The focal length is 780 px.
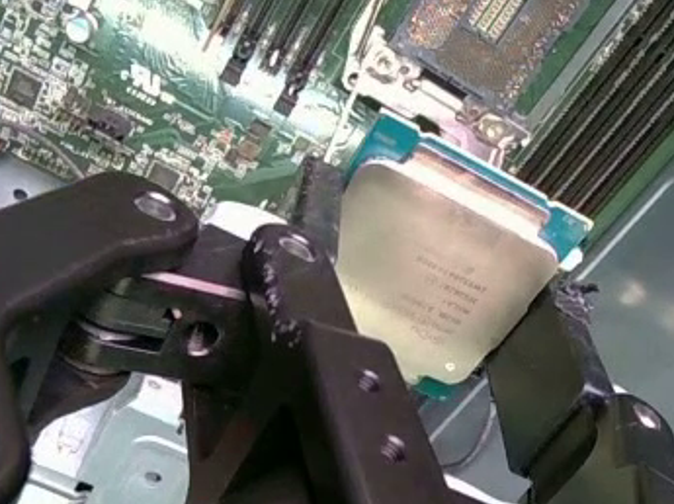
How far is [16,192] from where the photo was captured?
33.0cm

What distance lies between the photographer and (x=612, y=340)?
276 millimetres

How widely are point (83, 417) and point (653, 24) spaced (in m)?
0.258

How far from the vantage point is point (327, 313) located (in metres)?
0.099

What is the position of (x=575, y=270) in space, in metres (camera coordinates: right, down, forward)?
(0.100, 0.008, 0.318)

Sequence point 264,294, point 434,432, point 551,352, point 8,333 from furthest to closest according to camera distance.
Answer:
point 434,432 > point 551,352 > point 264,294 > point 8,333

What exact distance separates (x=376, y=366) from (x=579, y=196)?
0.765 ft

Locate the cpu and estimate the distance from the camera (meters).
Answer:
(444,280), 0.146 meters

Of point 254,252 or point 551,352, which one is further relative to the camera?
point 551,352

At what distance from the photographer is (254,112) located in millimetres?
294

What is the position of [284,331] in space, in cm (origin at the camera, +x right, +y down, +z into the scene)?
(-0.6, 1.0, 9.3)

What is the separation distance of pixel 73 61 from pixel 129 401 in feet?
0.407

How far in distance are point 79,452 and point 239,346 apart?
0.710 feet

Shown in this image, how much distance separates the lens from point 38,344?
0.087 metres

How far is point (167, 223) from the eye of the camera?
102 mm

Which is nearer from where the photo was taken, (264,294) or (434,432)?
(264,294)

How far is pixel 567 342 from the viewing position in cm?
13.5

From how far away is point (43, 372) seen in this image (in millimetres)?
95
